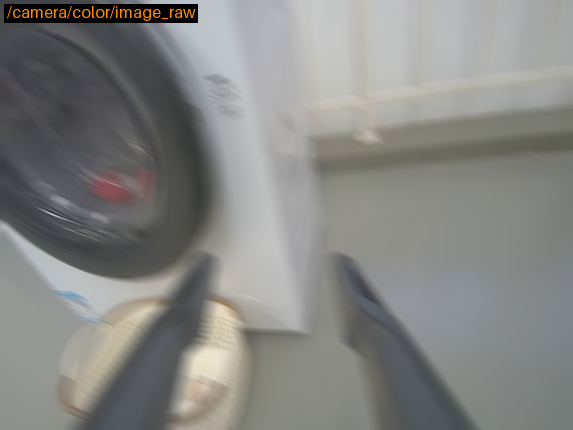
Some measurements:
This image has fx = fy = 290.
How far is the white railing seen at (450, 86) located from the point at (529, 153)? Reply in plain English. In the real scene, the white railing seen at (450, 86) and the point at (529, 153) are separated by 34.4 centimeters, point to point.
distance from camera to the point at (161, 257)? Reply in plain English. The camera depth at the point at (161, 257) is 43.0 centimeters.
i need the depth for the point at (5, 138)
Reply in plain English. The point at (5, 138) has a depth from the camera of 42.3 centimeters.
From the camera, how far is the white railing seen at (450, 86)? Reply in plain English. Along the camera's viewing axis, the white railing seen at (450, 86) is 102.2 centimeters out.
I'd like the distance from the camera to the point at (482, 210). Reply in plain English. The point at (482, 210) lies at roughly 82.6 centimeters from the camera.
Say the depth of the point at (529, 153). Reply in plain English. By my estimate, the point at (529, 153) is 101.7 centimeters from the camera.
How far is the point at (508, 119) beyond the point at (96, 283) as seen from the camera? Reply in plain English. Relative to the point at (96, 283), the point at (508, 119) is further back by 52.8 centimeters.
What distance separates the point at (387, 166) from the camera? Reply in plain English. The depth of the point at (387, 166) is 110.1 centimeters.
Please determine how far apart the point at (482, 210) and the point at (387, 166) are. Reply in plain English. A string stretched from the point at (482, 210) to the point at (387, 166) would measure 35.8 centimeters.
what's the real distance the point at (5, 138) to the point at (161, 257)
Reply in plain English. The distance from the point at (5, 138) to the point at (161, 257) is 32.3 centimeters.
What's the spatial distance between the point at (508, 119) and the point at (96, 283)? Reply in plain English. The point at (508, 119) and the point at (96, 283) are 141.1 centimeters apart.
